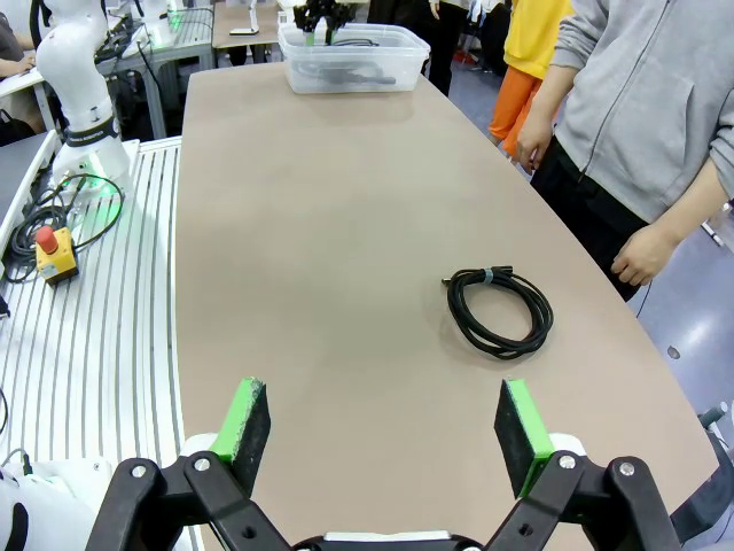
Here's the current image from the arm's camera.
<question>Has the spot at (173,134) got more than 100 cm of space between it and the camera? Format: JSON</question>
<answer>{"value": true}</answer>
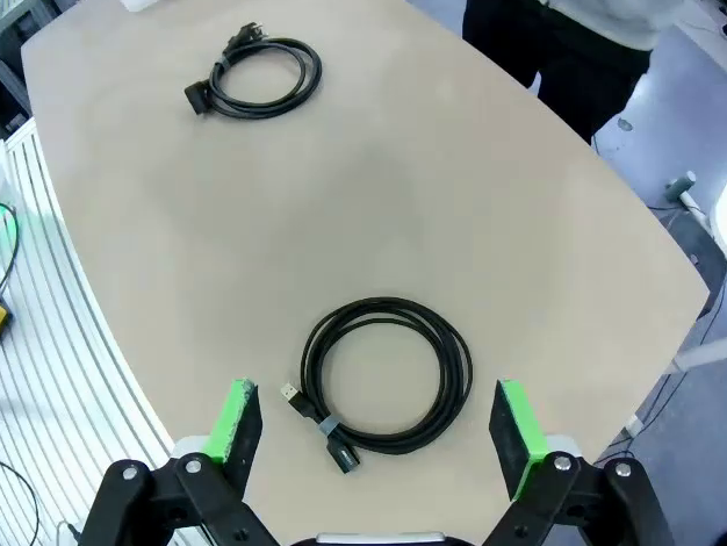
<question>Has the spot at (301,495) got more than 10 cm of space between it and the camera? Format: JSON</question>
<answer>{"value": true}</answer>
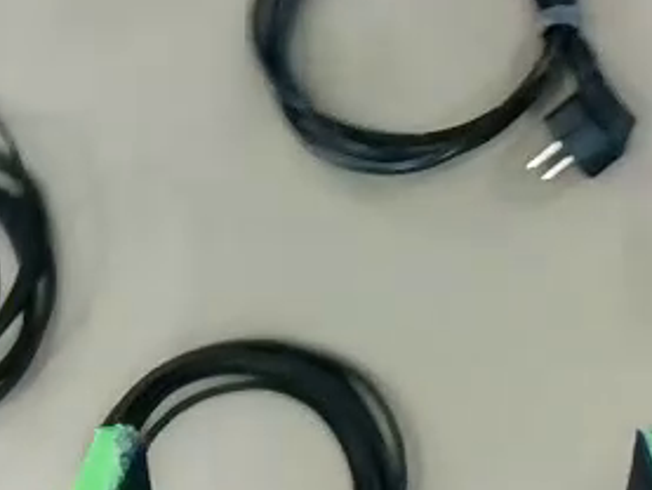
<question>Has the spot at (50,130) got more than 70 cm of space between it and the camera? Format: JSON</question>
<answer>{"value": false}</answer>
